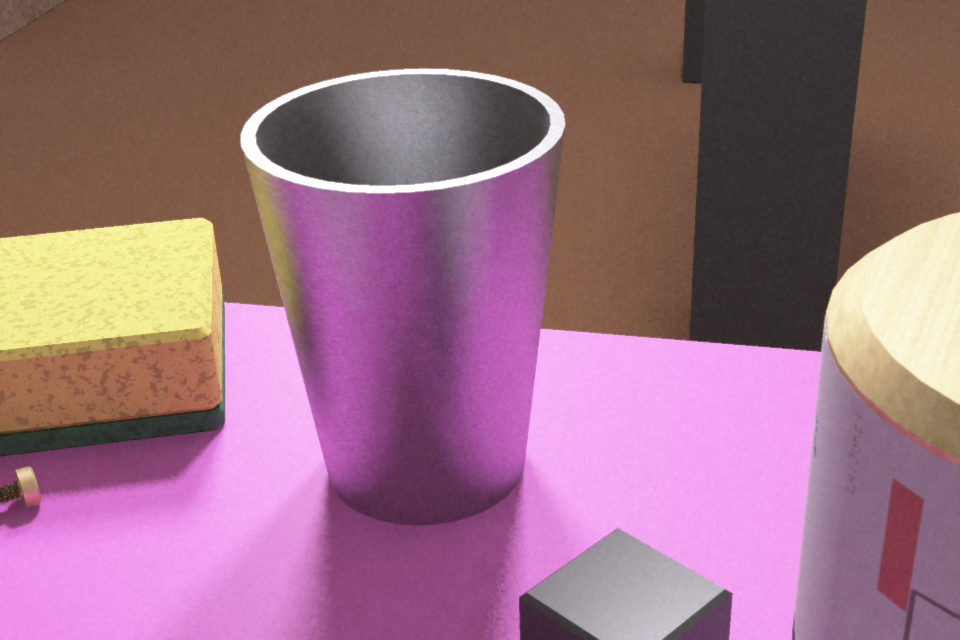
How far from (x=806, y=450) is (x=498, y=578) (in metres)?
0.088

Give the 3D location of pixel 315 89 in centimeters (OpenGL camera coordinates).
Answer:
(-3.8, 5.3, -31.1)

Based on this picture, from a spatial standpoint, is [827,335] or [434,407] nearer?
[827,335]

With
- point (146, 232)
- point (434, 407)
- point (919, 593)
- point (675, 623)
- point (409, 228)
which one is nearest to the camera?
point (919, 593)

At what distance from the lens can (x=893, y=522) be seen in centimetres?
16.5

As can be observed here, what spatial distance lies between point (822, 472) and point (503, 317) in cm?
11.6

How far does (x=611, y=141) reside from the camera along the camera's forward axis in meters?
2.131

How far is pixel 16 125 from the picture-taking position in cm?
228.2

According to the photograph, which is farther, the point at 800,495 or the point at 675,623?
the point at 800,495

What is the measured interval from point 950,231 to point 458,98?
0.491 ft

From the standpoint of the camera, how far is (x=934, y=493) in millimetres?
157

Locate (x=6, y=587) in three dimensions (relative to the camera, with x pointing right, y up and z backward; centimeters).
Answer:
(-10.5, -5.9, -30.1)

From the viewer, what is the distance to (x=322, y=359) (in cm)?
29.4

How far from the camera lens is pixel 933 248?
0.617 ft

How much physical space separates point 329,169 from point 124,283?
75mm

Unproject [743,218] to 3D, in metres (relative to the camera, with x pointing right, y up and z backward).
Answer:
(0.267, 0.103, -1.379)

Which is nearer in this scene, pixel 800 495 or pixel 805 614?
pixel 805 614

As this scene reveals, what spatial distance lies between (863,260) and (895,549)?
0.143 ft

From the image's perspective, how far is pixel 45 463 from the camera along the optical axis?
1.118ft

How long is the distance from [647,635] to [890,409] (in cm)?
9.4

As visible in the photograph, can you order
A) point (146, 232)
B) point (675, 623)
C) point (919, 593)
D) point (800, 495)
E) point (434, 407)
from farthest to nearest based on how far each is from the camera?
point (146, 232) > point (800, 495) > point (434, 407) > point (675, 623) > point (919, 593)

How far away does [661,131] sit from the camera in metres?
2.159

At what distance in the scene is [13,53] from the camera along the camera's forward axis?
261.0 centimetres
